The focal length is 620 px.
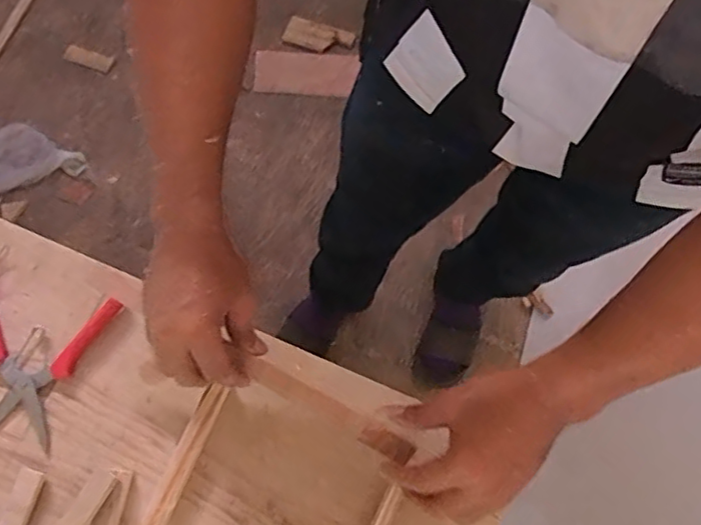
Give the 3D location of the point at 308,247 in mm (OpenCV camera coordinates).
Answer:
(-100, -36, 1494)

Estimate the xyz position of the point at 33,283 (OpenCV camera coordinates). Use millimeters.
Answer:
(-326, 22, 636)

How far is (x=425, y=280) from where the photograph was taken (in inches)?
58.24

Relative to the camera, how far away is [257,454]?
600 millimetres

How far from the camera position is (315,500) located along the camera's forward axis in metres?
0.611

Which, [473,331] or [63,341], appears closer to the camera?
[63,341]

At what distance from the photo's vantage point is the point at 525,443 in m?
0.457

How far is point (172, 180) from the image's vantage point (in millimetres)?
481

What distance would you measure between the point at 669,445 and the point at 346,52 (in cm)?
122.3

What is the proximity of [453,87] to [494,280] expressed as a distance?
2.837 ft

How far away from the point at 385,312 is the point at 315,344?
186 millimetres

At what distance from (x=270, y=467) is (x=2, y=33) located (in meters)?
1.644

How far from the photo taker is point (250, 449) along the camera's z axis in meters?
0.599

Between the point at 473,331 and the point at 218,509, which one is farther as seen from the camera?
the point at 473,331

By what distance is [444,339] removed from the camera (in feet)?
4.576

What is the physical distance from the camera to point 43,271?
25.17 inches

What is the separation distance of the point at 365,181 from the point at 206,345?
19.98 inches

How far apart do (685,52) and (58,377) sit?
0.574 m

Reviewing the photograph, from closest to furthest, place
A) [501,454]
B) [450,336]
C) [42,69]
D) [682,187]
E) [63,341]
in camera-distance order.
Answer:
[501,454], [682,187], [63,341], [450,336], [42,69]

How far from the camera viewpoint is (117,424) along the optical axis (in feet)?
1.916

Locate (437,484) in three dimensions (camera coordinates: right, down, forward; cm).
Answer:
(6.5, 16.7, 46.5)

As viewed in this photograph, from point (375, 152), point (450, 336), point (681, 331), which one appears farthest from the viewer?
point (450, 336)

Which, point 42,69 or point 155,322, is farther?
point 42,69
